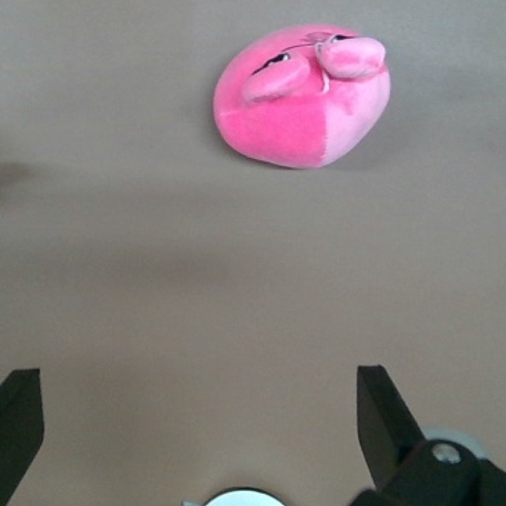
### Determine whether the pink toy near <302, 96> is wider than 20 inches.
No

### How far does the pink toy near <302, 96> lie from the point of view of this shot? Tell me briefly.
The distance from the camera to the pink toy near <302, 96> is 0.509 meters.

